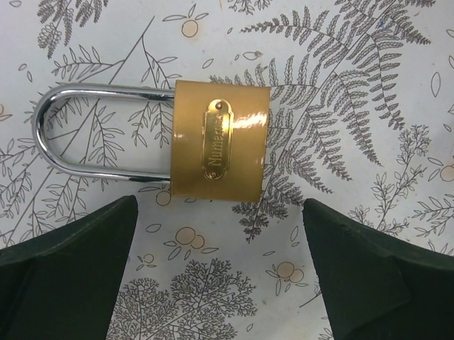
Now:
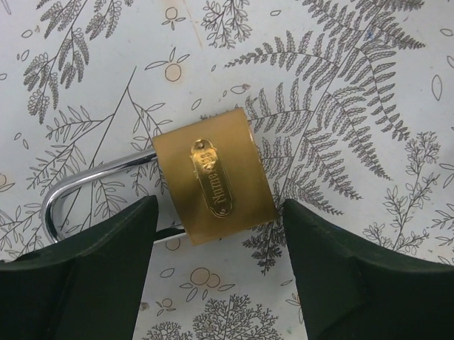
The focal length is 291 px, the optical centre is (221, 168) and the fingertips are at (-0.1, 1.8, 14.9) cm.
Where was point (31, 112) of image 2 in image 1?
[40, 45]
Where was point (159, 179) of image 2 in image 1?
[159, 132]
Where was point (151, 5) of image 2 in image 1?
out of view
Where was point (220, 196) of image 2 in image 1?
[216, 160]
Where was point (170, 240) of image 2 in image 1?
[160, 194]
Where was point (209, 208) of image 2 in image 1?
[202, 167]
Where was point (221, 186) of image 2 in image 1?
[221, 151]
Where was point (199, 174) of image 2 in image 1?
[206, 132]
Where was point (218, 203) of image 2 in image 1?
[212, 165]
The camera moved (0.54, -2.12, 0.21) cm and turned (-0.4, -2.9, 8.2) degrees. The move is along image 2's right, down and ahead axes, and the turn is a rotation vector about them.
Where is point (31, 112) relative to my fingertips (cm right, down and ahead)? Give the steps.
In image 1: (40, 45)
Lens distortion: small
Without the rotation = (40, 45) rotated by (0.4, 2.9, -8.2) degrees = (44, 72)
Shift in y = 72 - 112 = -40 px
Pixels from centre = 72 - 168 = -96 px
Depth = (focal length × move down - pixels from centre × move ahead) / shift = (291 × (-2.12) - (-96) × 0.21) / (-40) = (-616.92 - (-20.16)) / (-40) = -596.76 / (-40) = 14.9 cm
Right of the camera ≈ -9.9 cm
Down from the camera ≈ -2.9 cm
Offset = (right, down, depth) - fingertips = (-9.9, -2.9, 14.9) - (-0.1, 1.8, 14.9) = (-9.8, -4.7, 0.0) cm
Would the fingertips close on that exact spot? no
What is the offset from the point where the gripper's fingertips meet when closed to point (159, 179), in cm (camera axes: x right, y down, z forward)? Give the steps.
In image 1: (159, 132)
Lens distortion: small
Without the rotation = (159, 132) rotated by (0.4, 2.9, -8.2) degrees = (170, 138)
Shift in y = 138 - 179 = -41 px
Pixels from centre = 138 - 168 = -30 px
Depth = (focal length × move down - pixels from centre × move ahead) / shift = (291 × (-2.12) - (-30) × 0.21) / (-41) = (-616.92 - (-6.3)) / (-41) = -610.62 / (-41) = 14.9 cm
Right of the camera = (x - centre x) × depth / focal length = (159 - 221) × 14.9 / 291 = -3.2 cm
Down from the camera = (y - centre y) × depth / focal length = (179 - 168) × 14.9 / 291 = 0.6 cm
Offset = (right, down, depth) - fingertips = (-3.2, 0.6, 14.9) - (-0.1, 1.8, 14.9) = (-3.1, -1.2, 0.0) cm
Would the fingertips close on that exact spot? maybe
